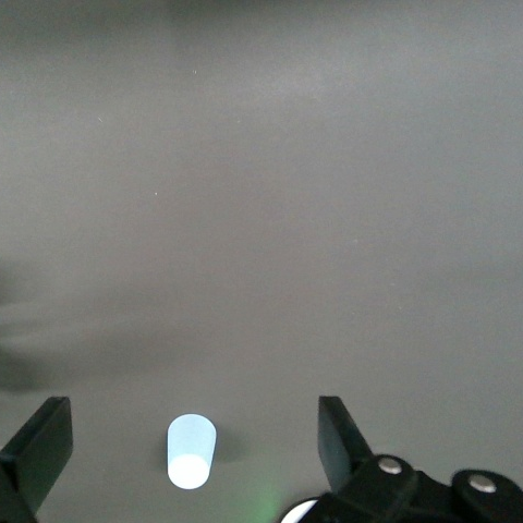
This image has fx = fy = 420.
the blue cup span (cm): 11
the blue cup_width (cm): 7
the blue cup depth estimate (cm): 58
